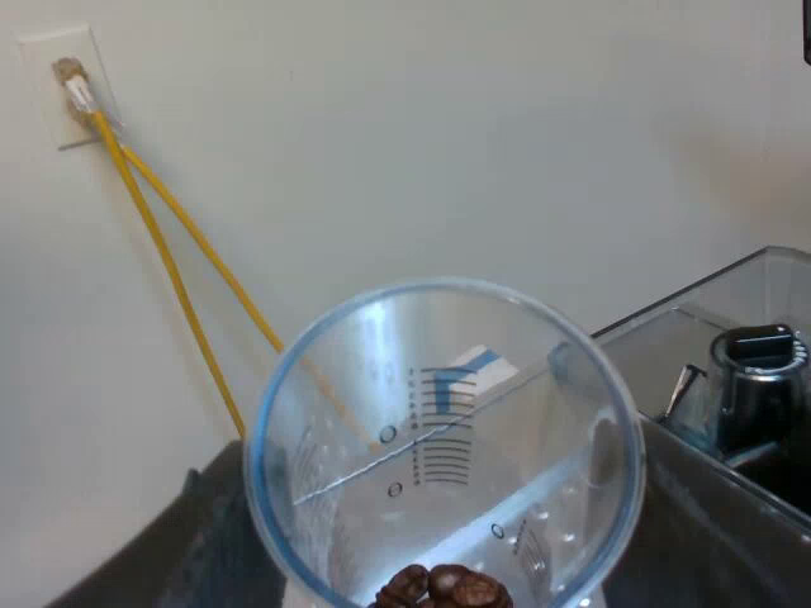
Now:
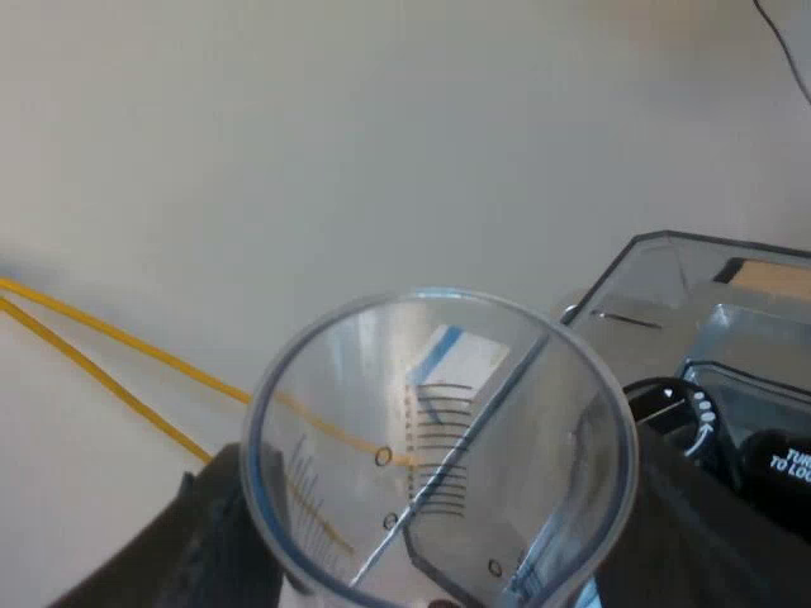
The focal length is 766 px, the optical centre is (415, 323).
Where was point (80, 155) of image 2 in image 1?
[239, 88]
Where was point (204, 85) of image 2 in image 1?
[360, 76]
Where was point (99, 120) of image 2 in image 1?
[266, 67]
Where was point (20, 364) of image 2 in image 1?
[110, 237]
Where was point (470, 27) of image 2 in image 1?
[587, 124]
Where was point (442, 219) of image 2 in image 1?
[500, 272]
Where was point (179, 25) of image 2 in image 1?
[362, 21]
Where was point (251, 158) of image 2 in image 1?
[370, 152]
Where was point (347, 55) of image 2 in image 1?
[482, 102]
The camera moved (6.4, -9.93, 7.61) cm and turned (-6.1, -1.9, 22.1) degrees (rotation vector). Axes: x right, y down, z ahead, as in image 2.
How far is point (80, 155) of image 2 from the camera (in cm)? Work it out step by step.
Same point in image 1: (239, 88)
Lens distortion: small
With the camera's turn undone = (239, 88) rotated by (6.1, 1.9, -22.1) degrees = (167, 82)
Shift in x = 167 - 80 = 87 px
Pixels from centre = 167 - 415 = -248 px
Depth = (focal length × move right - pixels from centre × move ahead) / shift = (766 × 6.4 - (-248) × 7.61) / 87 = (4902.4 - (-1887.28)) / 87 = 6789.68 / 87 = 78.0 cm
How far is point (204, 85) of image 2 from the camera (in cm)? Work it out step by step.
Same point in image 1: (360, 76)
Lens distortion: small
With the camera's turn undone = (360, 76) rotated by (6.1, 1.9, -22.1) degrees = (275, 22)
Shift in x = 275 - 204 = 71 px
Pixels from centre = 275 - 415 = -140 px
Depth = (focal length × move right - pixels from centre × move ahead) / shift = (766 × 6.4 - (-140) × 7.61) / 71 = (4902.4 - (-1065.4)) / 71 = 5967.8 / 71 = 84.1 cm
